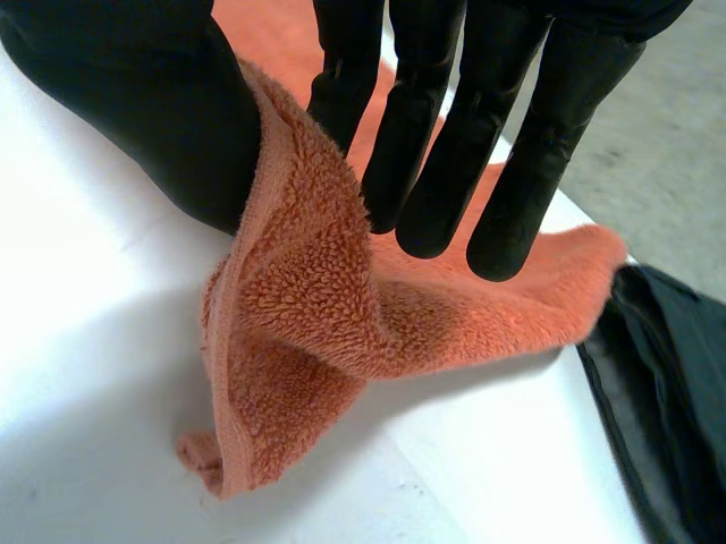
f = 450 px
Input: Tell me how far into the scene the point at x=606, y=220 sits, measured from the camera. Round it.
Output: Roughly 23 inches.
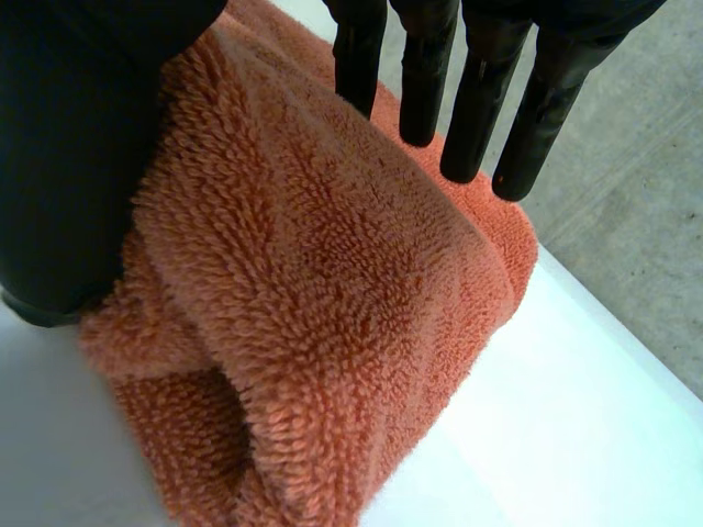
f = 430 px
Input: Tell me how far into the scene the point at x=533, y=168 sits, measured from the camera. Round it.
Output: Roughly 5 inches.
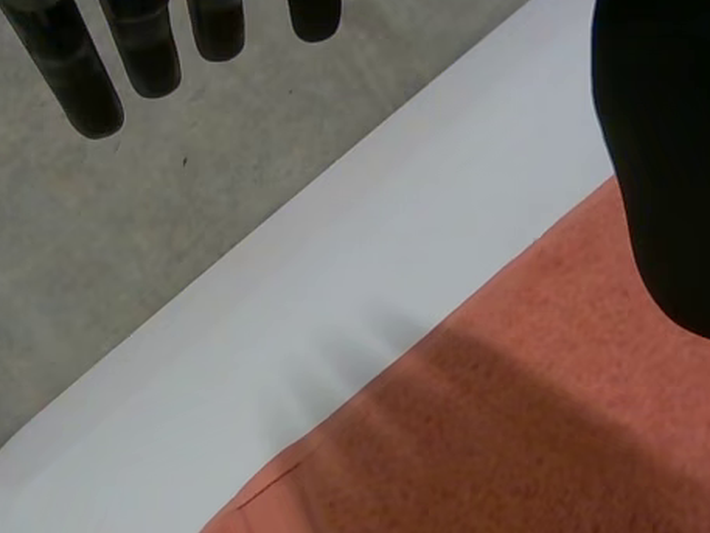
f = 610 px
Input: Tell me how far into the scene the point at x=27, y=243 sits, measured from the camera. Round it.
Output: Roughly 23 inches.
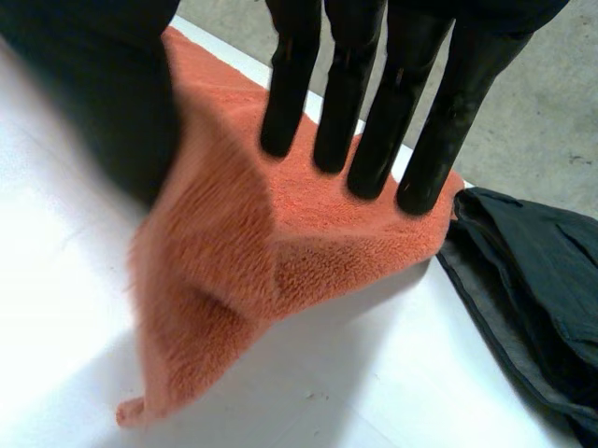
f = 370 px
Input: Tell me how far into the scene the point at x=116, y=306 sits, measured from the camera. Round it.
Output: Roughly 6 inches.
